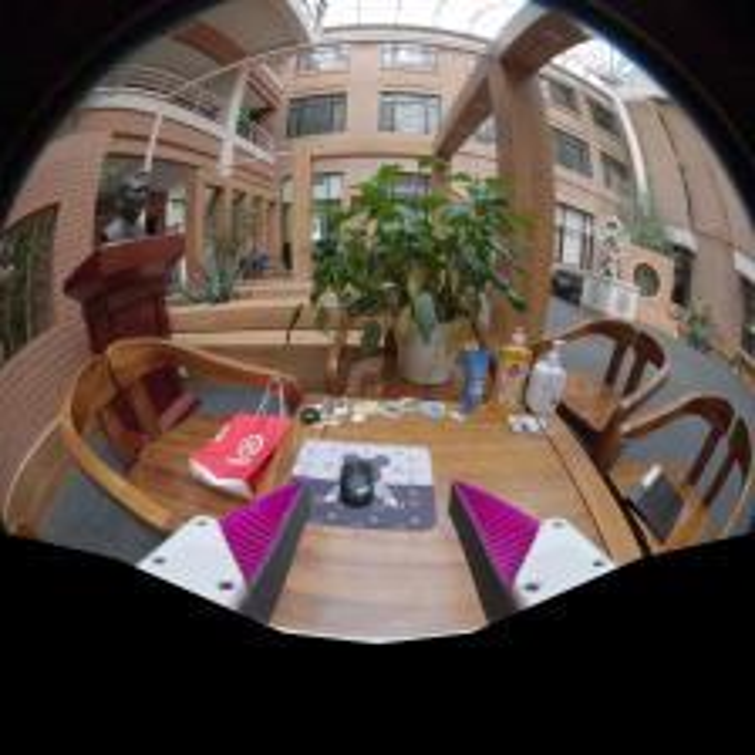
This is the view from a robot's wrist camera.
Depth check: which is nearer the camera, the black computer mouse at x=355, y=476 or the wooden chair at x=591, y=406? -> black computer mouse
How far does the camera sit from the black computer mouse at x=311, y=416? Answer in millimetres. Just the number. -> 650
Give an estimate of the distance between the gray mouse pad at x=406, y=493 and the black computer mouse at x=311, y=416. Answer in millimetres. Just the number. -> 286
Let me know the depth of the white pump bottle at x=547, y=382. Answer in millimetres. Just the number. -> 653
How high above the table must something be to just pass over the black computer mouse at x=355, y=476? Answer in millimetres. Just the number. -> 37
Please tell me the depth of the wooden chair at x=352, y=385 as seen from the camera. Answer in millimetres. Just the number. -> 1188
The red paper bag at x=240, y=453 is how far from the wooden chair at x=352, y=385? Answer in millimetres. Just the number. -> 557
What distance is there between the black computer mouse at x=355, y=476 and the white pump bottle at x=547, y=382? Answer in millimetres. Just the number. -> 521
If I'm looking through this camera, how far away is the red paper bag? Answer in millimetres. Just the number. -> 737
